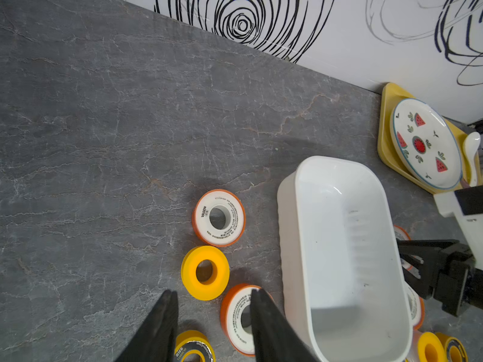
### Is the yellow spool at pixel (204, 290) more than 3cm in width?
yes

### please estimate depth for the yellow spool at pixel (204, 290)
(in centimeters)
Somewhere near 23.9cm.

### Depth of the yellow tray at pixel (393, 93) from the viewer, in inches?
The yellow tray at pixel (393, 93) sits about 18.8in away.

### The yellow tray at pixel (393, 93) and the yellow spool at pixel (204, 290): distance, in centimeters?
Somewhere around 58.9cm.

